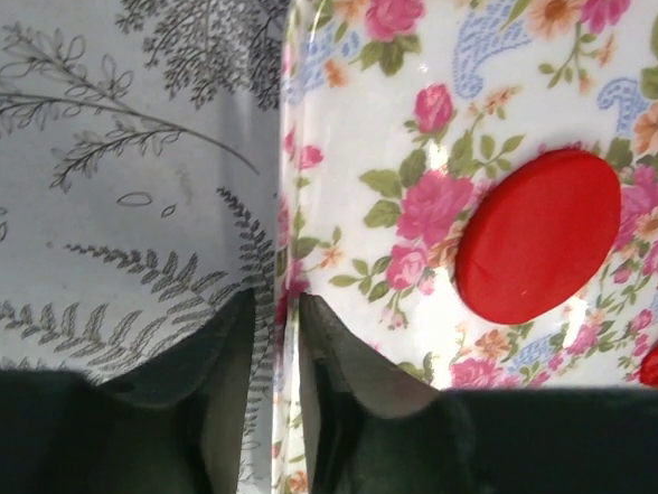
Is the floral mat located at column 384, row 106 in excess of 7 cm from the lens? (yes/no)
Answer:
yes
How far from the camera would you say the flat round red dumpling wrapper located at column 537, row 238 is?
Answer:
~16.8 cm
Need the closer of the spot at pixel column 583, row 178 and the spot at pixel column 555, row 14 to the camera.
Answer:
the spot at pixel column 555, row 14
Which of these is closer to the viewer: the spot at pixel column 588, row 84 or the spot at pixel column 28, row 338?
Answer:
the spot at pixel column 28, row 338
